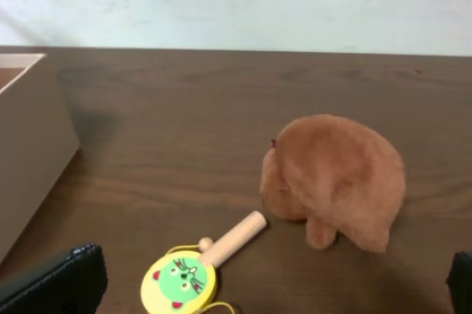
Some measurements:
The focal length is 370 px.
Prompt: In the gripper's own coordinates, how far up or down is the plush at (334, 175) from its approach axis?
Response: Down: 5.1 centimeters

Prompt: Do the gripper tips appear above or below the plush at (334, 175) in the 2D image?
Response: Below

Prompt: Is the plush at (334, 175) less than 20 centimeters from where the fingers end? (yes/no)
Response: Yes

